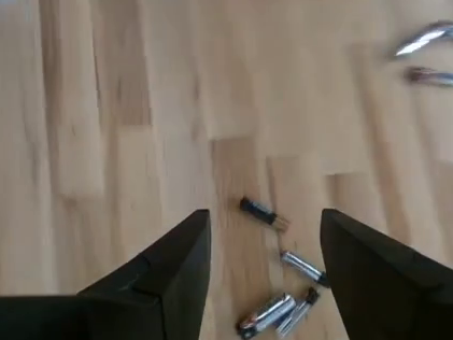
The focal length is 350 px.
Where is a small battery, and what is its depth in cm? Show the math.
Pixel: (278, 308)
Edges: (239, 335), (293, 299)
Span in the image = sqrt((293 - 239)^2 + (335 - 299)^2) = 65 px
True span ≈ 4.9 cm
Depth = focal length * true span / span in the image = 350 * 4.9 / 65 = 26.4 cm
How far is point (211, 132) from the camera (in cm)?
29.3
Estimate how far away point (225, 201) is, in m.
0.285
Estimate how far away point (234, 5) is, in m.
0.312
